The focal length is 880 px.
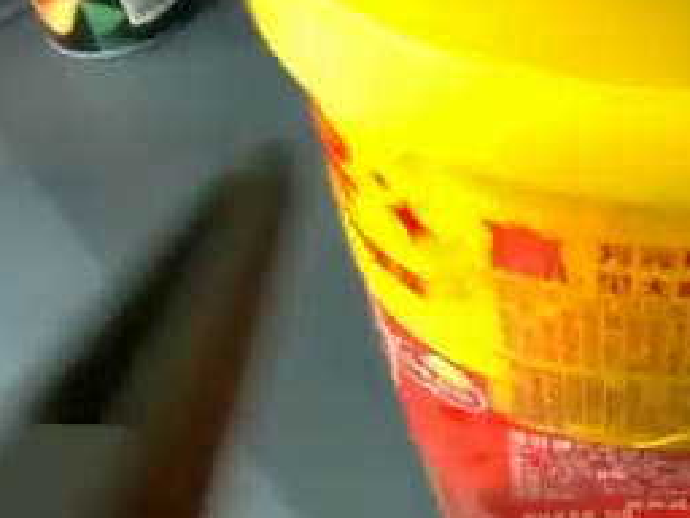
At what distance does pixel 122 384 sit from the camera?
9.0 centimetres

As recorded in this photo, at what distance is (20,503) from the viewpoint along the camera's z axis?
0.078 metres

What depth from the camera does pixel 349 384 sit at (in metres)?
0.283

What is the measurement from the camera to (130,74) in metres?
0.407

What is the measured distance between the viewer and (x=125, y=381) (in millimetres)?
90

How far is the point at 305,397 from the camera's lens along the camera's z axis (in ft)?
0.929

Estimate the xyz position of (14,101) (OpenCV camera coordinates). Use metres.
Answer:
(-0.136, -0.068, 0.406)

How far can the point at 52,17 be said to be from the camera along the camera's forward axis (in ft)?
1.320

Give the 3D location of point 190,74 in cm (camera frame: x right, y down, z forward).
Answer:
(-6.5, -8.0, 40.0)

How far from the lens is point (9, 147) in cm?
38.7

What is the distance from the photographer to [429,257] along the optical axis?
2.51 inches

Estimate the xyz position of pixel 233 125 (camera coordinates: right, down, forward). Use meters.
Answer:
(-0.043, -0.054, 0.372)
